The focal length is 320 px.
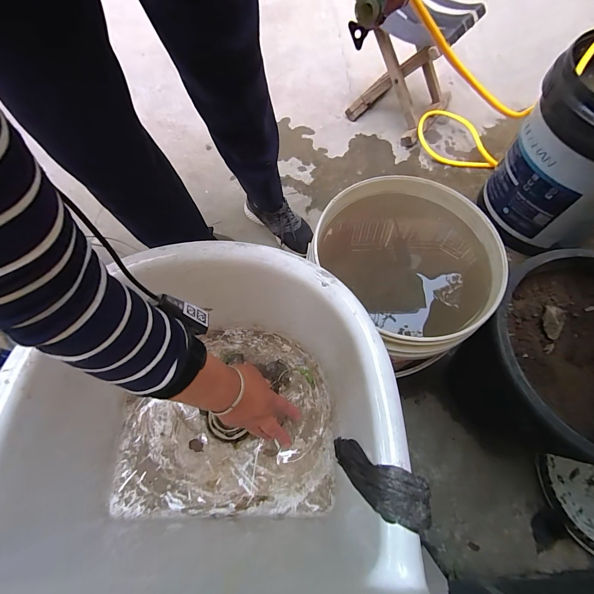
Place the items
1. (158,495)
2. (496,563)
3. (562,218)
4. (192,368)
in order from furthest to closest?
(562,218) → (496,563) → (158,495) → (192,368)

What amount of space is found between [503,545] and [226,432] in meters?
0.624

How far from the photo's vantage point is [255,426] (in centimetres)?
46.6

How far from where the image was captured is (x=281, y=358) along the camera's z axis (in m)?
0.604

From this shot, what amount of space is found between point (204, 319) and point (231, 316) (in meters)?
0.180

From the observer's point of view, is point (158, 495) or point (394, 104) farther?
point (394, 104)

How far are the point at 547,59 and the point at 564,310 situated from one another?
140.5 cm

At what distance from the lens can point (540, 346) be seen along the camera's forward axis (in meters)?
0.536

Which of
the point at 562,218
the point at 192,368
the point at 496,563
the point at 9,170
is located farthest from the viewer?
the point at 562,218

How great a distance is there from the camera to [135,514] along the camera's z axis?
49.0 centimetres

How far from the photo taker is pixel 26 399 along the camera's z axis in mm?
369

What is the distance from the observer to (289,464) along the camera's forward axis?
0.535 metres

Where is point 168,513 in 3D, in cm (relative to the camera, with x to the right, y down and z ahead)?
(-19.6, 33.2, 49.2)

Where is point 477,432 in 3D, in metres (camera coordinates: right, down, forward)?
(0.401, 0.301, 0.715)

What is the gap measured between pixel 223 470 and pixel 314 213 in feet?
2.421

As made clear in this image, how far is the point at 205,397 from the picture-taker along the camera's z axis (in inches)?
14.14

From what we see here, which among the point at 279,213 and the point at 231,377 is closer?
the point at 231,377

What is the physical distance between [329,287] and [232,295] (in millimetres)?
168

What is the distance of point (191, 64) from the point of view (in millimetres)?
565

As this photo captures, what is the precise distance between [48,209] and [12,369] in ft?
0.887

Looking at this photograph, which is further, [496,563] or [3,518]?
[496,563]

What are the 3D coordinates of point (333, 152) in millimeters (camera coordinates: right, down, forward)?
(129, -506, 1124)

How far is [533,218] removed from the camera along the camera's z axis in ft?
2.712
